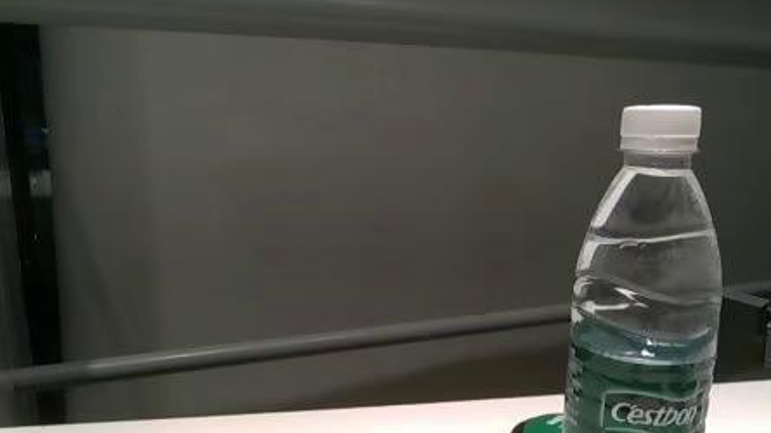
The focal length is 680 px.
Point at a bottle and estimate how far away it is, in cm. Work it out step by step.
Location: (645, 309)
Edge pixels: (571, 335), (714, 349)
Apparent size = √((714 - 571)² + (349 - 335)²) = 144 px
True size ≈ 5.9 cm
Depth = focal length · true size / apparent size = 680 · 5.9 / 144 = 27.9 cm
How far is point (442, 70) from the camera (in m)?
0.925
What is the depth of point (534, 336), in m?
1.113
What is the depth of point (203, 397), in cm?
94.5
